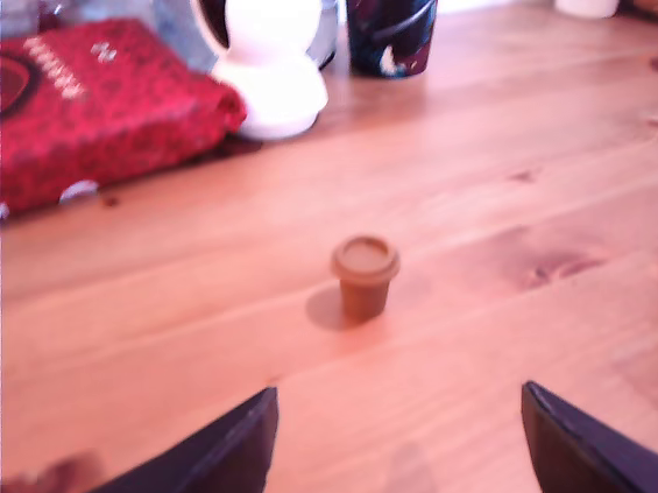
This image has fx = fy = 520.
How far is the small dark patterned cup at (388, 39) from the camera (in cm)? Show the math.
Physical size ≈ 6.8 cm
Opposite edges: (349, 39), (431, 39)
Size in pixels = 431 − 349 = 82 px
Distance from the camera = focal length × physical size ÷ size in pixels = 520 × 6.8 ÷ 82 = 43.1 cm
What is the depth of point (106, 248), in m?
0.276
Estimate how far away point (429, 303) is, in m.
0.254
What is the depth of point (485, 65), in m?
0.482
